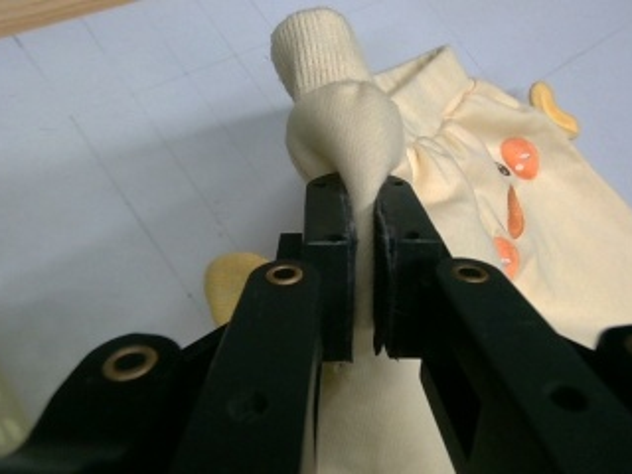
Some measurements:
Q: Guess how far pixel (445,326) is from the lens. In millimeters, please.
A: 74 mm.
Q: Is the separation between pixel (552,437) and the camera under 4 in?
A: Yes.
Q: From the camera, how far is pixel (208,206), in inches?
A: 8 in.
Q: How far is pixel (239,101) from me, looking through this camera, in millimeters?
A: 230 mm.
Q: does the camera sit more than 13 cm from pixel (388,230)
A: No.
